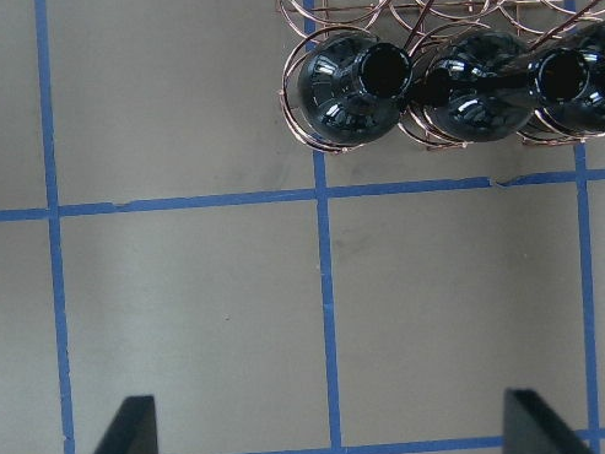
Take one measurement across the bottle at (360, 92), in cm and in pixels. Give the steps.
Physical span ≈ 6.9 cm
Opposite edges: (302, 63), (400, 112)
Apparent span = √((400 - 302)² + (112 - 63)²) = 110 px
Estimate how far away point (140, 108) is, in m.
0.517
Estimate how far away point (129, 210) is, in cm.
51.9
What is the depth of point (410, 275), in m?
0.520
